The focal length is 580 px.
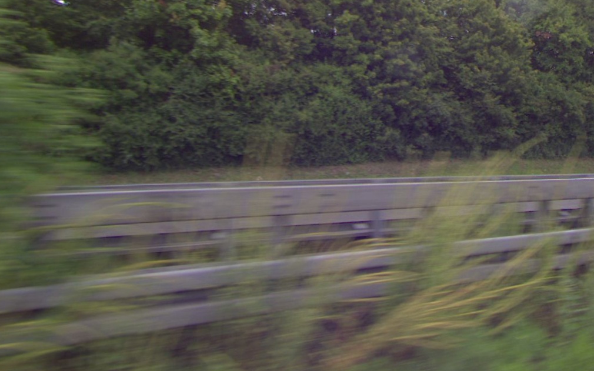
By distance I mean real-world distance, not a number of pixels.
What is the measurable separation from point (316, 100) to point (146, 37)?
869 centimetres

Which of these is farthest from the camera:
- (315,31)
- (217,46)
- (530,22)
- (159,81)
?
(530,22)

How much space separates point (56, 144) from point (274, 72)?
2340cm

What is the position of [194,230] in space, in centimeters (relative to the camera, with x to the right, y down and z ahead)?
(-85, 36, 514)

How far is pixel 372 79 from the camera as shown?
30042 millimetres

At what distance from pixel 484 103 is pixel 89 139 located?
102 ft

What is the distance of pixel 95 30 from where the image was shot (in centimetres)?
2537

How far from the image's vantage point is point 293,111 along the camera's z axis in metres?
27.8

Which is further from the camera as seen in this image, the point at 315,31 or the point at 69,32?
the point at 315,31

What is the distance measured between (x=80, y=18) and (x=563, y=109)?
27501 millimetres

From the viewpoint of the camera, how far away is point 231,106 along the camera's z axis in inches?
1068

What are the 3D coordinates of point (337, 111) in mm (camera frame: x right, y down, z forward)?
(2101, -3581, 28880)

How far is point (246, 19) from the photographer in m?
28.4

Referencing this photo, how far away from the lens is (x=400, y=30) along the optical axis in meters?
30.9

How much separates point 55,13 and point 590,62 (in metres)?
33.1

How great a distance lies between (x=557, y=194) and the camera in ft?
16.2

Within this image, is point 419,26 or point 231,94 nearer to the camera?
point 231,94

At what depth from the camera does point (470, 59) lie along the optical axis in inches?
1300

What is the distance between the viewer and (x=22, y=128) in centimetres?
347

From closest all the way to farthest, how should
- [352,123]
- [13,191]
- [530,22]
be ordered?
[13,191] → [352,123] → [530,22]

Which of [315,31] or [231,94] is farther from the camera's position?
[315,31]

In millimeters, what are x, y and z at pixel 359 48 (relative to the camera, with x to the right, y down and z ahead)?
(3367, -7125, 30751)

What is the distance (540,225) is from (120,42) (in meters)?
23.2
